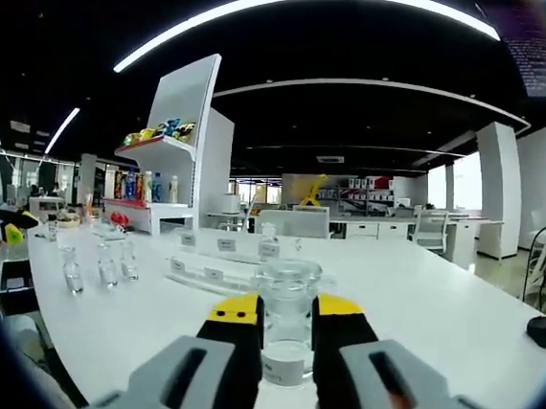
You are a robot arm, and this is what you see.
**Question:** Out of the spot at column 413, row 220 and the spot at column 261, row 212, which is closer in?
1: the spot at column 261, row 212 2: the spot at column 413, row 220
**Answer:** 1: the spot at column 261, row 212

**Question:** Which one is closer up, the spot at column 242, row 189 or the spot at column 239, row 250?
1: the spot at column 242, row 189 2: the spot at column 239, row 250
**Answer:** 2: the spot at column 239, row 250

**Question:** How far is the spot at column 261, row 212 to the spot at column 242, row 189?
1: 644 cm 2: 427 cm
**Answer:** 2: 427 cm

**Question:** Would the spot at column 389, row 234 be farther from the viewpoint than the spot at column 348, row 326?
1: Yes 2: No
**Answer:** 1: Yes

**Question:** Give me the depth of the spot at column 215, row 244.
1: 27 cm 2: 85 cm 3: 48 cm
**Answer:** 3: 48 cm

